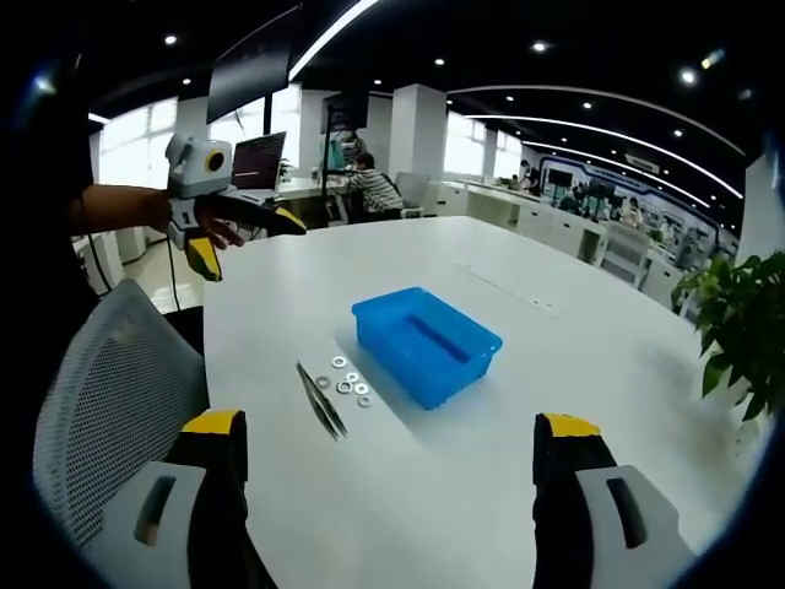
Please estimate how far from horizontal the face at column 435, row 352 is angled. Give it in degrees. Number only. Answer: 1
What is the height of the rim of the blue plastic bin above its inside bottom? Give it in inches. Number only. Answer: 2.0
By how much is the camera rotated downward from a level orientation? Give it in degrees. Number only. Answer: 29
